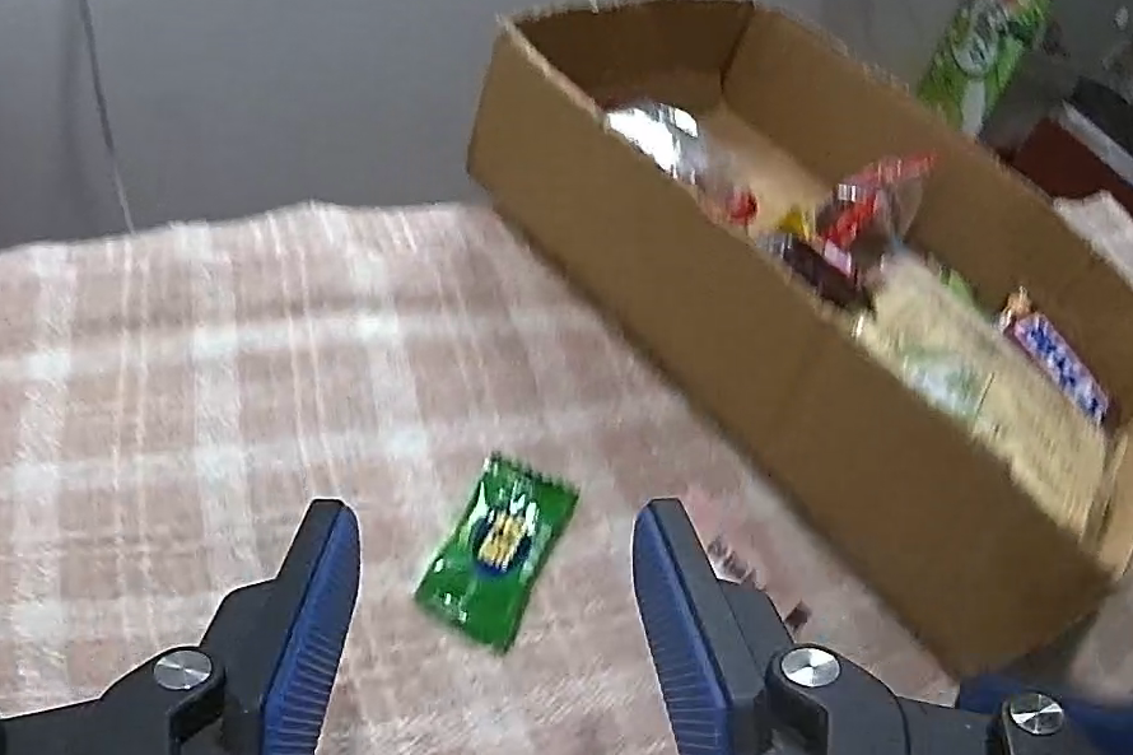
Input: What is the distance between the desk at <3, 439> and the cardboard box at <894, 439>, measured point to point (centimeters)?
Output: 22.8
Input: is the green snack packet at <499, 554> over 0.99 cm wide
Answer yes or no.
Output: yes
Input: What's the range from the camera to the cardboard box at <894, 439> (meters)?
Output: 0.177
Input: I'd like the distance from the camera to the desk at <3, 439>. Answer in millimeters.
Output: 173
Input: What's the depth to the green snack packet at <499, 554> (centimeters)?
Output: 18.0
